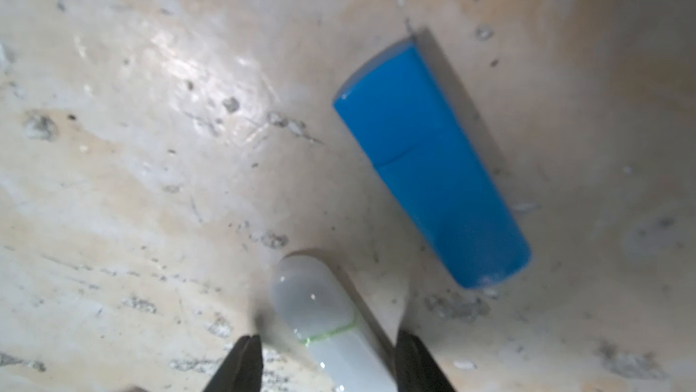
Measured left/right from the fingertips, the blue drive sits 0.7 in right.
